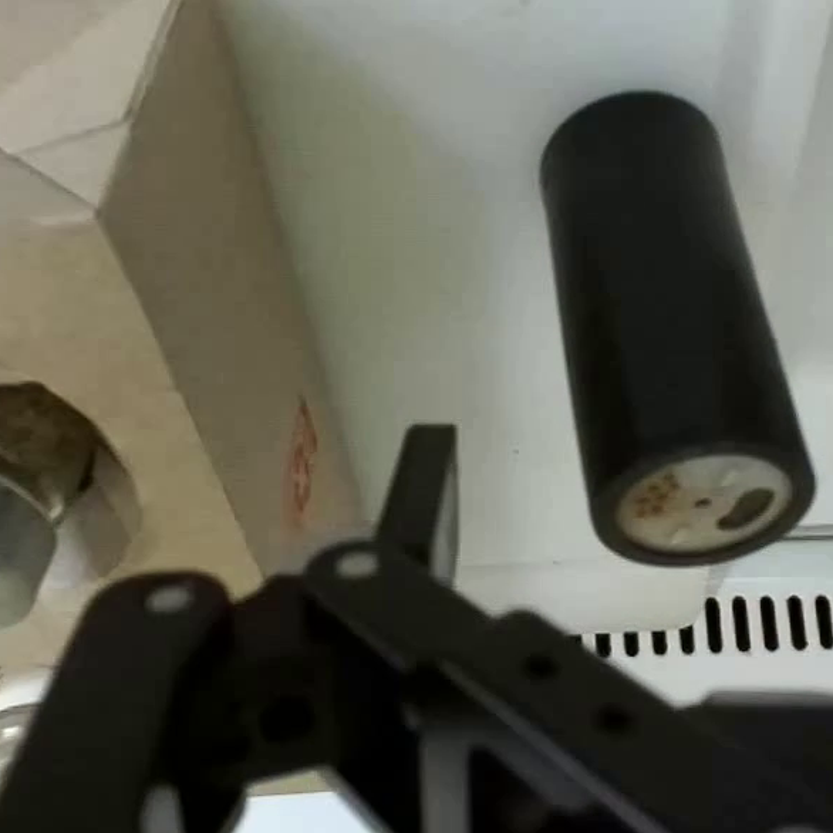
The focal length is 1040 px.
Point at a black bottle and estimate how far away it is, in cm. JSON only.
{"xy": [665, 320], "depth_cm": 17.8}
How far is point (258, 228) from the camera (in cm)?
21.9
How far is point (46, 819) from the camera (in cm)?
8.0
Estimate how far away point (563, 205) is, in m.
0.21
